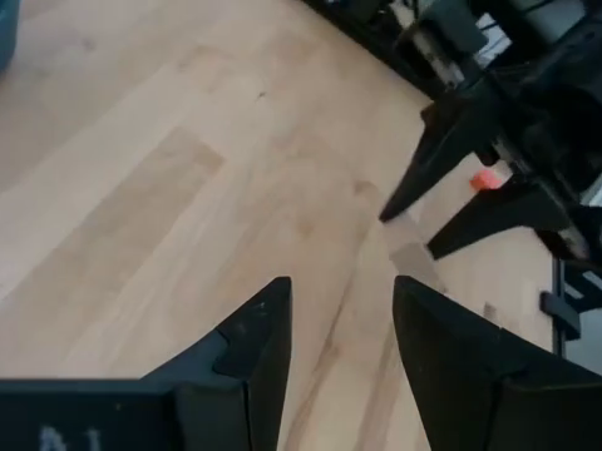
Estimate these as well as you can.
In camera coordinates, pixel x=549, y=247 has a depth of 11 inches.
The camera is separated from pixel x=312, y=92 by 17 inches.
Pixel x=354, y=95 is at a depth of 18 inches.
Along the depth axis, pixel x=390, y=162 lies beyond pixel x=128, y=120 by 5 inches.
The range from the camera to pixel x=178, y=214 is 12 inches.
